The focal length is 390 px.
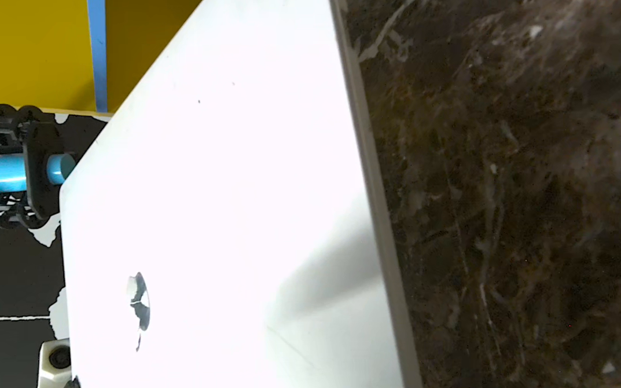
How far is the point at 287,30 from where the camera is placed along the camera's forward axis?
4.88 inches

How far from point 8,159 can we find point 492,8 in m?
0.378

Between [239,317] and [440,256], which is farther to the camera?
[440,256]

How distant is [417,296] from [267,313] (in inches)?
3.51

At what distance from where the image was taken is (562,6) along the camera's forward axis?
13.3 centimetres

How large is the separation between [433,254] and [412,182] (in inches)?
1.32

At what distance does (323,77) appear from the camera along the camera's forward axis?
11.3 centimetres

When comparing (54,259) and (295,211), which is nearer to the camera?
(295,211)

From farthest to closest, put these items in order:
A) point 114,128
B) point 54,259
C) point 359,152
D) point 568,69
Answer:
point 54,259 > point 114,128 > point 568,69 > point 359,152

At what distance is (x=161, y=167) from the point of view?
187 millimetres

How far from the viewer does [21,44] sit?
42.0 cm

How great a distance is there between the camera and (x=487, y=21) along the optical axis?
15.7 cm

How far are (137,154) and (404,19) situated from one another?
0.153m

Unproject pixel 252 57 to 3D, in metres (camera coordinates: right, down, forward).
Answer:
(-0.021, -0.044, 0.138)

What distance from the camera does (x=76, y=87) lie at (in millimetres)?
437

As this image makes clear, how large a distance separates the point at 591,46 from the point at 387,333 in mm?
103

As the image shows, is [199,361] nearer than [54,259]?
Yes

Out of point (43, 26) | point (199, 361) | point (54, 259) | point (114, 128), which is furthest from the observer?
point (54, 259)

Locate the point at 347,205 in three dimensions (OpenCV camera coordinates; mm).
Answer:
(10, 3, 105)

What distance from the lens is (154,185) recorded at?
192mm

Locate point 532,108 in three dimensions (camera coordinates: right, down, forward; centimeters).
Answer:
(7.6, -2.7, 14.0)

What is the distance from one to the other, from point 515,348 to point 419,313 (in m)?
0.048

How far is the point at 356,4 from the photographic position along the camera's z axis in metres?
0.233
